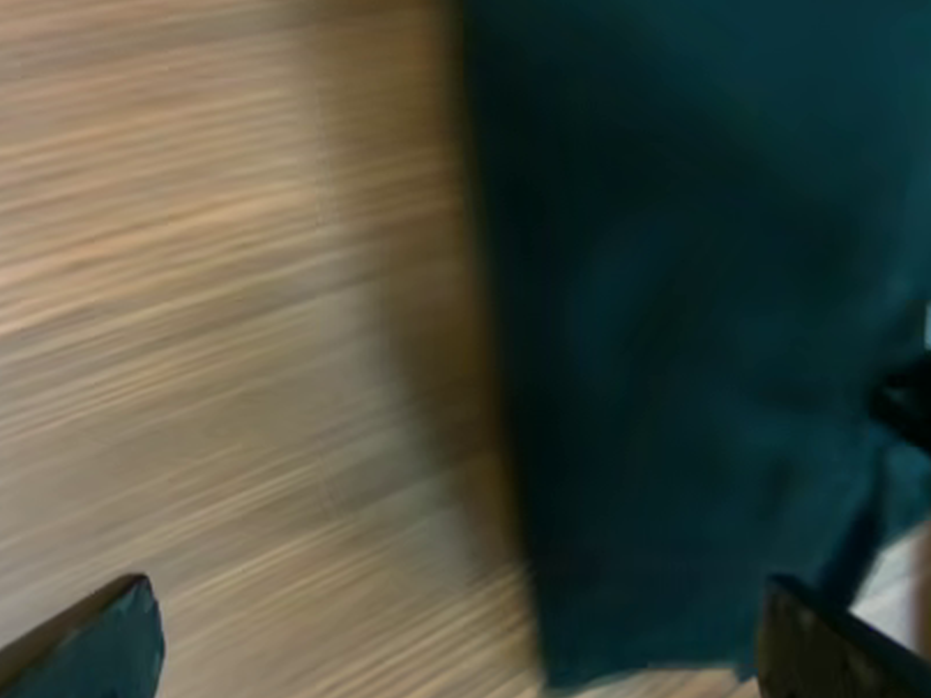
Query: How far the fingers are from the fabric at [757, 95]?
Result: 0.240 m.
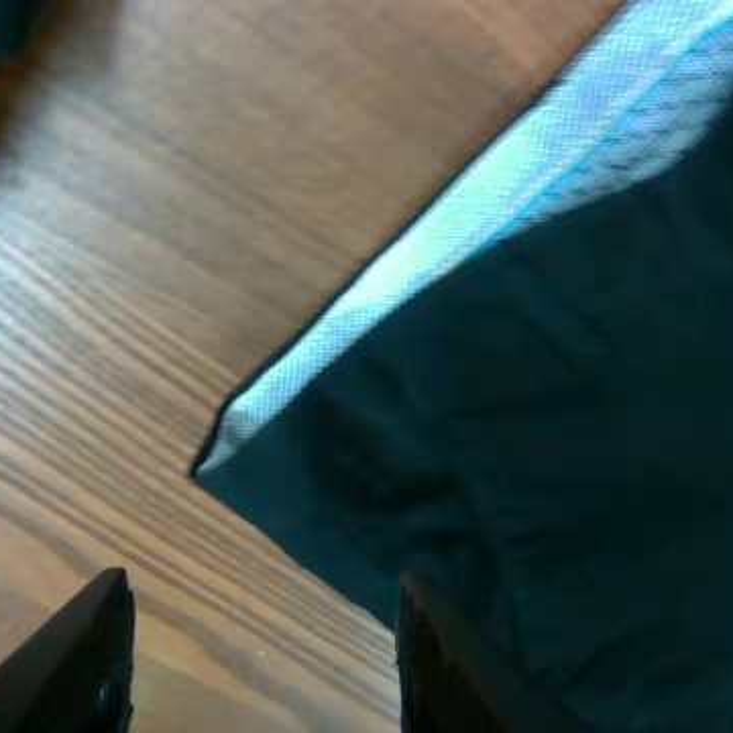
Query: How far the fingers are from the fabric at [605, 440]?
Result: 0.189 m.
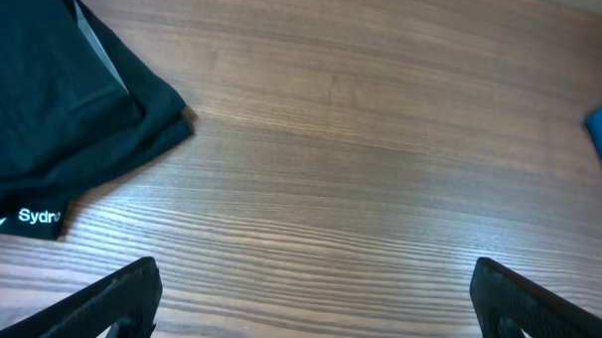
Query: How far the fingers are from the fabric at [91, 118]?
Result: 0.319 m.
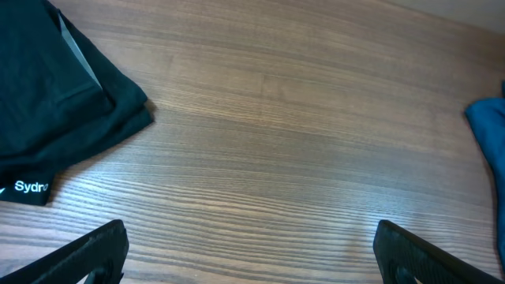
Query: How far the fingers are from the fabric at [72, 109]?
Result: 0.319 m.
